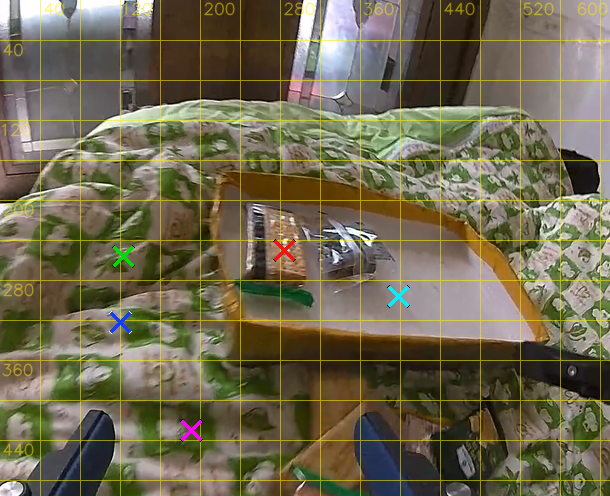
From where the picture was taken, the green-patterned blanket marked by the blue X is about 21.0 cm away.
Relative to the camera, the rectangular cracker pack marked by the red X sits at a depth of 28.5 cm.
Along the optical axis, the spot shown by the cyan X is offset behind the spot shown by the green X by 8.1 cm.
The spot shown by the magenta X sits 17.6 cm from the camera.
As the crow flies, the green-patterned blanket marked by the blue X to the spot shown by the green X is 5.2 cm.
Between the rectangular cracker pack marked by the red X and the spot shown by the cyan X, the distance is 11.3 cm.
